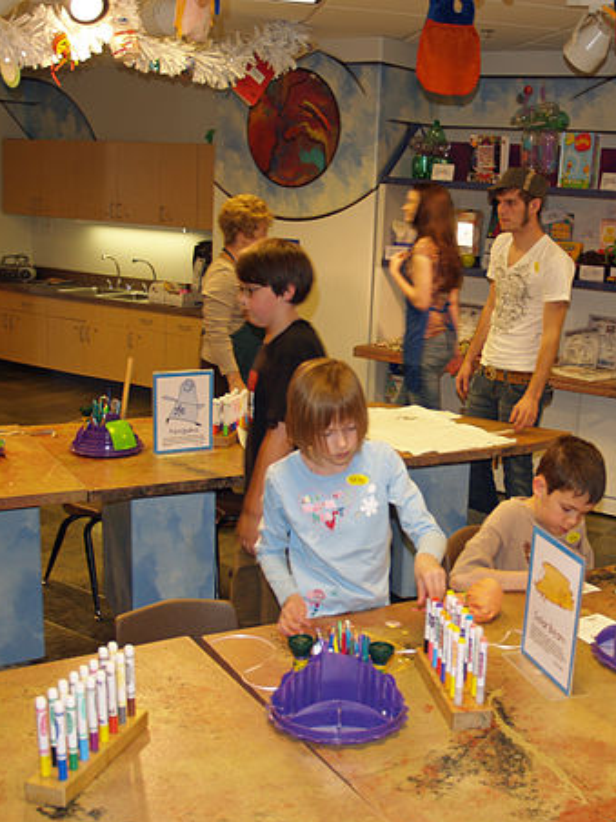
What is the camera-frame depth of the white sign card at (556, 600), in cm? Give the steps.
Edge pixels: (536, 525), (568, 695)
True span parallel to the image plane ≈ 36.8 cm
Apparent span = √((568 - 536)² + (695 - 525)²) = 173 px
Focal length ≈ 1040 px
Distance = focal length × true span / apparent span = 1040 × 36.8 / 173 = 221.2 cm
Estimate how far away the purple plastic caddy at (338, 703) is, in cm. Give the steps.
Edge pixels: (268, 706), (406, 706)
True span parallel to the image plane ≈ 26.9 cm
Apparent span = 406 - 268 = 138 px
Distance = focal length × true span / apparent span = 1040 × 26.9 / 138 = 202.7 cm
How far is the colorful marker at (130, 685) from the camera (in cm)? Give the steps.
Edge pixels: (127, 644), (132, 717)
True span parallel to the image plane ≈ 13.5 cm
Apparent span = √((132 - 127)² + (717 - 644)²) = 73 px
Distance = focal length × true span / apparent span = 1040 × 13.5 / 73 = 192.3 cm
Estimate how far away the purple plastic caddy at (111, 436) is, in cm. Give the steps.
Edge pixels: (71, 444), (143, 444)
True span parallel to the image plane ≈ 27.2 cm
Apparent span = 143 - 71 = 72 px
Distance = focal length × true span / apparent span = 1040 × 27.2 / 72 = 392.9 cm
